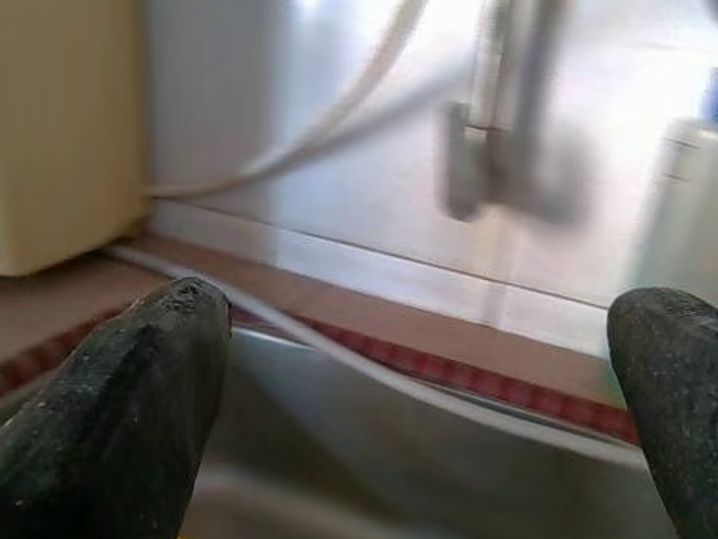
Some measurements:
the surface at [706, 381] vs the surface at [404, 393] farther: surface at [404, 393]
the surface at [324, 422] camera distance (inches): 16.5
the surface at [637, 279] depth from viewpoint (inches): 14.5
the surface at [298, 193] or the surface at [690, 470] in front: surface at [690, 470]
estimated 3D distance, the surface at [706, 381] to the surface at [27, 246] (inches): 16.6
